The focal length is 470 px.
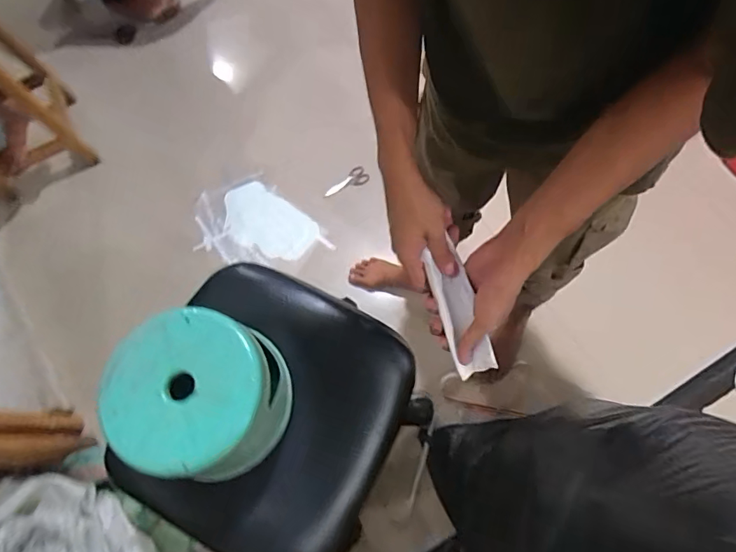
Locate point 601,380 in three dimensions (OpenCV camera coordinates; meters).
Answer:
(0.660, 0.296, 1.343)

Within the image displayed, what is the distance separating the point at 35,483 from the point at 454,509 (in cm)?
97.7

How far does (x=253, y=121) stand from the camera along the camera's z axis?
1670 mm

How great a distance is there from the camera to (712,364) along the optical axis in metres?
1.304

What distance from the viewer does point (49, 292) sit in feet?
4.789

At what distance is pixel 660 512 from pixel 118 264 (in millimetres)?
1742

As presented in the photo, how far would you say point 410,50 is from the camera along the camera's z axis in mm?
483

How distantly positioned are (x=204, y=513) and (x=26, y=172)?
4.360 ft

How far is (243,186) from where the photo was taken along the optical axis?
1.538 meters

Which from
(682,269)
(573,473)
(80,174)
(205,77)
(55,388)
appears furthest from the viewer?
(205,77)

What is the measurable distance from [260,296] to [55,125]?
39.38 inches

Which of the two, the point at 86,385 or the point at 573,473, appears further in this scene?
the point at 86,385

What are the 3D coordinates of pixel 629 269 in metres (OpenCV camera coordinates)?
(0.817, -0.019, 1.480)

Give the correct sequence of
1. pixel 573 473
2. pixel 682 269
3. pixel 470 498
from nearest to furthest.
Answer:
pixel 573 473
pixel 470 498
pixel 682 269

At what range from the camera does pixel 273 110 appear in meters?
1.633

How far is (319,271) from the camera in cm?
142.6

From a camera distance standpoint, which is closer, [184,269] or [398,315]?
[398,315]

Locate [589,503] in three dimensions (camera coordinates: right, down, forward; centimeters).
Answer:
(32.3, 33.3, 69.2)

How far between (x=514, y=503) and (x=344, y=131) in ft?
3.876

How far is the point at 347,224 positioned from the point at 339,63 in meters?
0.598

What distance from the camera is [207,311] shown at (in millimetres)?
715

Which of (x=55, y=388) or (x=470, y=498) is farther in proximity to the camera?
(x=55, y=388)

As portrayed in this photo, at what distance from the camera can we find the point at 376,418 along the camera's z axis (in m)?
0.865
